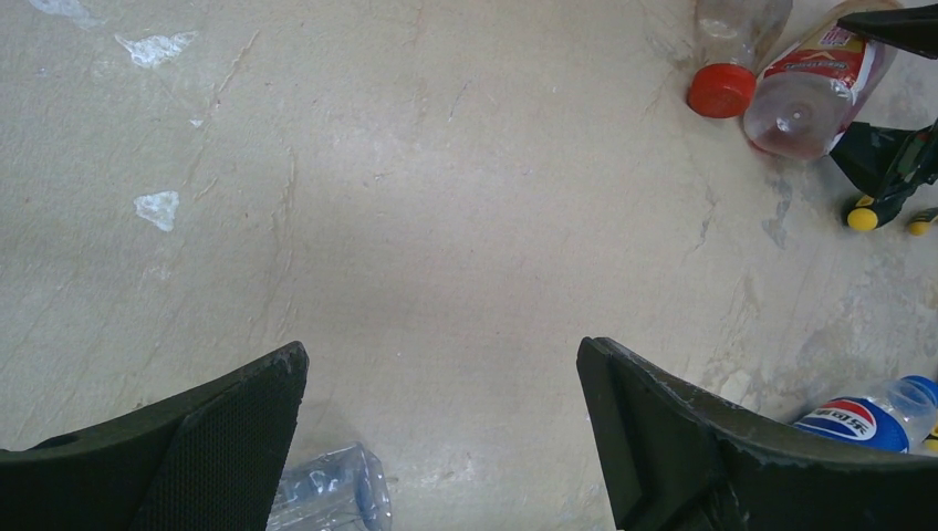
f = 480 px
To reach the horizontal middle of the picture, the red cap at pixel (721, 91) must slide left.
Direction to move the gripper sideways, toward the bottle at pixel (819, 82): right.
